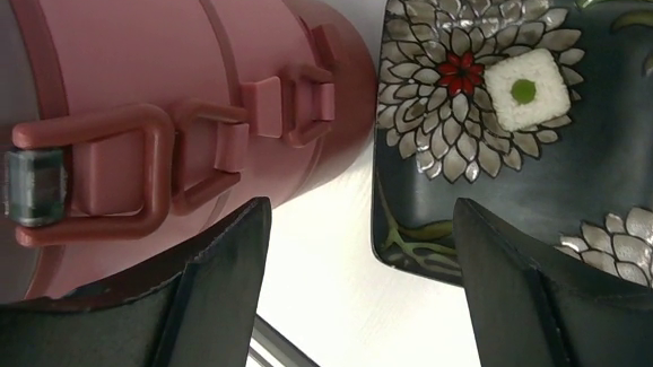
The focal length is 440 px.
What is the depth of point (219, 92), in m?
0.163
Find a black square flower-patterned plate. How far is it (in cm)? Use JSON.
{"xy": [614, 182], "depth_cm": 25.7}
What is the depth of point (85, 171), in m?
0.114
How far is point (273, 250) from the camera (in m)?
0.382
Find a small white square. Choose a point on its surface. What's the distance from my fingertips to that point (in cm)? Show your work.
Where the fingertips would meet: at (360, 208), depth ≈ 14.9 cm
Small white square: at (536, 67), depth ≈ 24.7 cm
Ahead = object depth - fingertip depth = 24.7 - 14.9 = 9.8 cm
Right of the fingertips ≈ 9.7 cm
Down from the fingertips ≈ -6.6 cm
Distance = √(ahead² + right² + down²) = √(9.8² + 9.7² + (-6.6)²) = 15.3 cm
